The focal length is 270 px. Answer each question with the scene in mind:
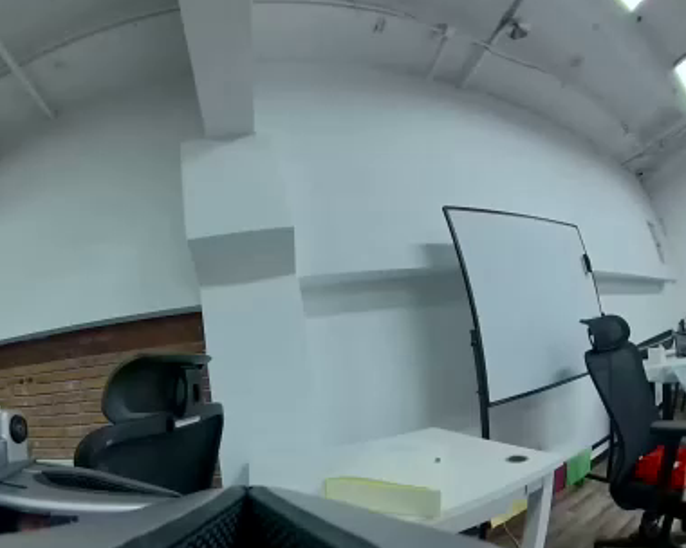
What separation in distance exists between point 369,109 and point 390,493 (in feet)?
6.370

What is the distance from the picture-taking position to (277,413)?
90.8 centimetres

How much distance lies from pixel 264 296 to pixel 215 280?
0.684ft

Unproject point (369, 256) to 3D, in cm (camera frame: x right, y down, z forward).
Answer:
(11.9, -7.8, 130.5)

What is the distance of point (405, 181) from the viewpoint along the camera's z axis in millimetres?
1564

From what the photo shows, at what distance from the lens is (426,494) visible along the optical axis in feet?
1.350

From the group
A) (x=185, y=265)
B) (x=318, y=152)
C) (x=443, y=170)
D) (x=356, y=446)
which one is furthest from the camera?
(x=443, y=170)

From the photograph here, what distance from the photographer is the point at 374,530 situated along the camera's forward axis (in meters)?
0.059

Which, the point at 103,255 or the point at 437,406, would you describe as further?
the point at 437,406

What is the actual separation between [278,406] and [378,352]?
22.36 inches

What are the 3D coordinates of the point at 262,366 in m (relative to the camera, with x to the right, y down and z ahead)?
(-0.294, 0.347, 0.956)

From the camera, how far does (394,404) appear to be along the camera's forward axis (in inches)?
48.73

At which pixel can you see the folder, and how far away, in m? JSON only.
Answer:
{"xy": [389, 496], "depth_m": 0.429}

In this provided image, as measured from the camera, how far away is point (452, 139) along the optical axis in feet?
6.116

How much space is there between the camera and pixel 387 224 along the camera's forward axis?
4.622ft

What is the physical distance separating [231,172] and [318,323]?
0.757 meters

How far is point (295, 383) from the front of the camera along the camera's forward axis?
97.2 cm

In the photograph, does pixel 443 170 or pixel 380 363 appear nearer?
pixel 380 363
